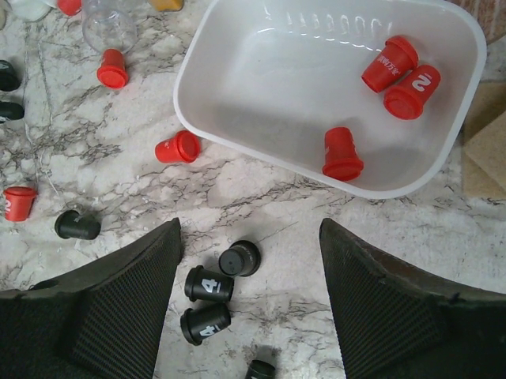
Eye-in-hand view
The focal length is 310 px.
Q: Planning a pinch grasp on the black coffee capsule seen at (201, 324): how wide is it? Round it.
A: The black coffee capsule seen at (201, 324) has a width of 3 cm.
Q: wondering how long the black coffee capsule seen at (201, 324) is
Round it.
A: Lengthwise, the black coffee capsule seen at (201, 324) comes in at around 5 cm.
